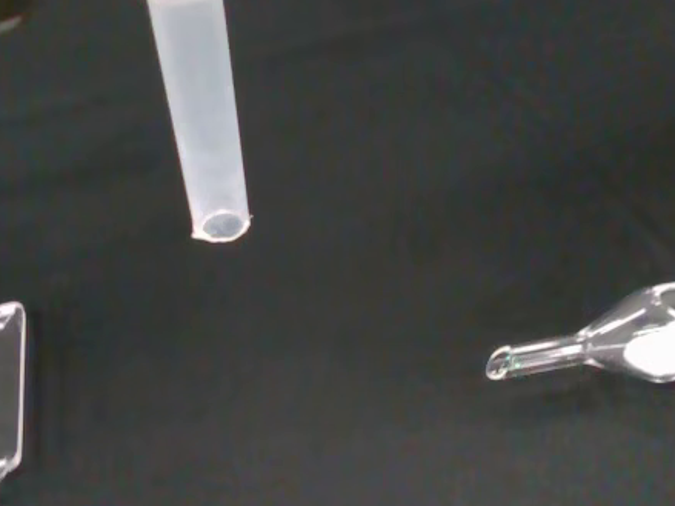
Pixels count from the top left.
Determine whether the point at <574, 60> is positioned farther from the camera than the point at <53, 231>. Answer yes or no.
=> Yes
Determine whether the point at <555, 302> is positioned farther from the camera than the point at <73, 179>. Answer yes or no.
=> No
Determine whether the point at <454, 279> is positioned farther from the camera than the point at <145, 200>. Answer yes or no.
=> No
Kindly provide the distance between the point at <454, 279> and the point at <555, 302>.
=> 0.044 metres
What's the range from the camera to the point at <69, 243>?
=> 0.460 metres
